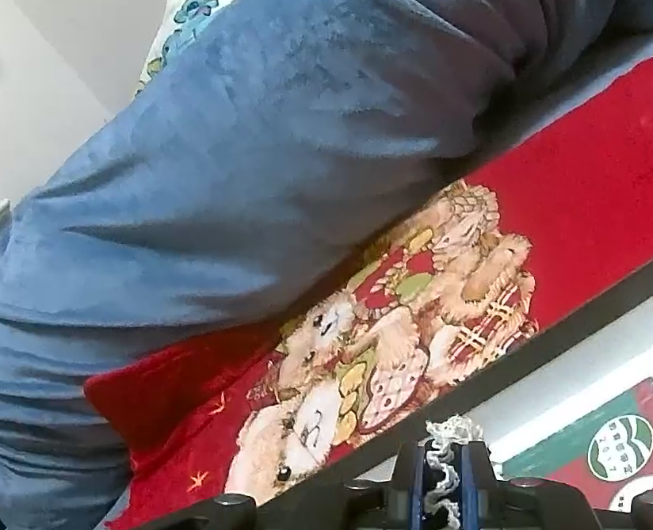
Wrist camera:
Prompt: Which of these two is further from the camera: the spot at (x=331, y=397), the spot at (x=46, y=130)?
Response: spot at (x=46, y=130)

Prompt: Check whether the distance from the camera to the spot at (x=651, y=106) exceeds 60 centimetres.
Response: No.

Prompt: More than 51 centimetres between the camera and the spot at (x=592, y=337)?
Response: No.

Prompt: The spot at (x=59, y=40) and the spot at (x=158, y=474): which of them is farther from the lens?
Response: spot at (x=59, y=40)

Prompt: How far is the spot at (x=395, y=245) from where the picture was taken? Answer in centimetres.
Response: 55.7

